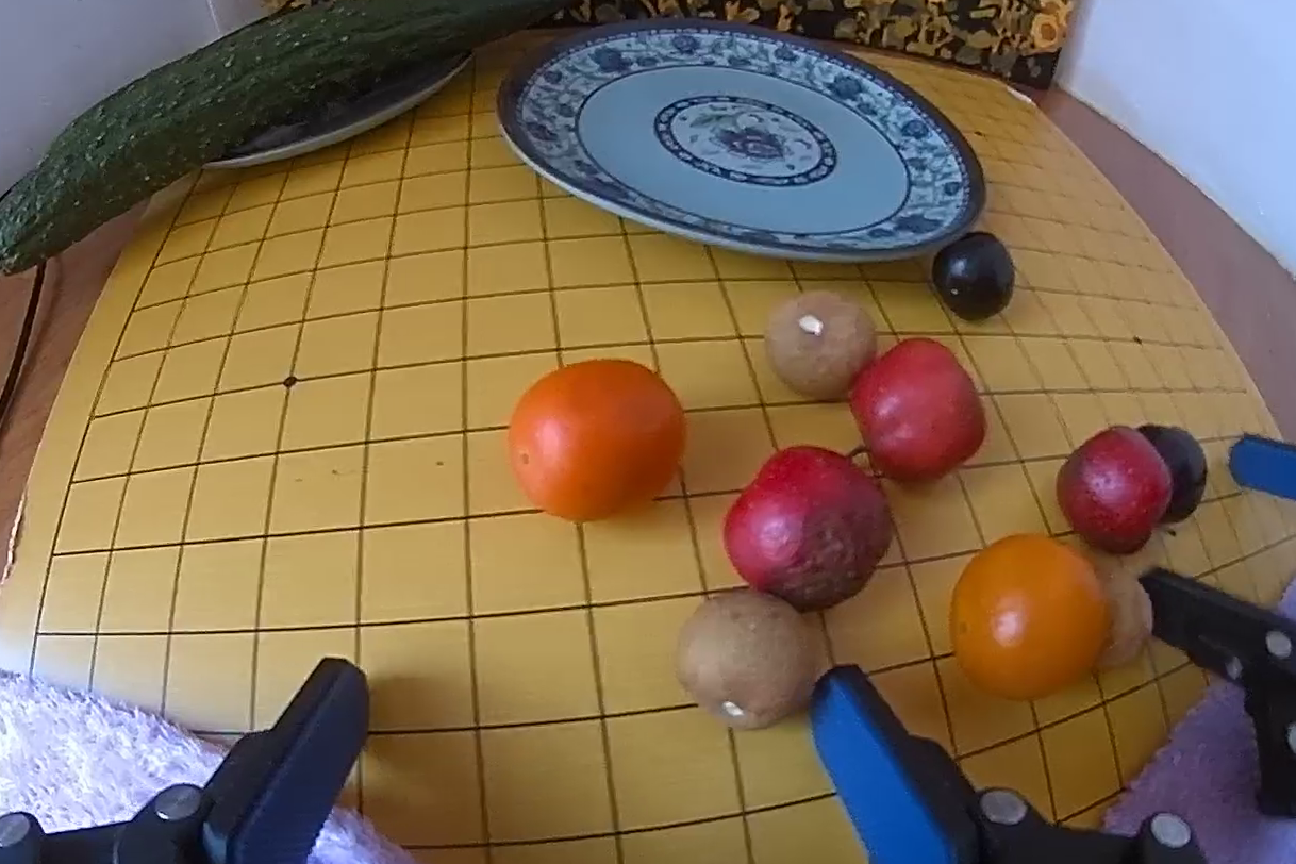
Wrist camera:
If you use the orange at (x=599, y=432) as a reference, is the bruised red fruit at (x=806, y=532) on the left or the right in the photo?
right
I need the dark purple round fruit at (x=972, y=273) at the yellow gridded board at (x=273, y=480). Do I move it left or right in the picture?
left
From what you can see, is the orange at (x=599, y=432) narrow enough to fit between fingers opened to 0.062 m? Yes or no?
yes
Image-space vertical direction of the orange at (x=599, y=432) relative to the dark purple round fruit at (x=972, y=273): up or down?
down
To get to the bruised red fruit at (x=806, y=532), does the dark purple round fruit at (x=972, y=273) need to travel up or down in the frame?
down
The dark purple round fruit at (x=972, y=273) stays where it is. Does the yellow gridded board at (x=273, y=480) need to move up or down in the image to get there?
up
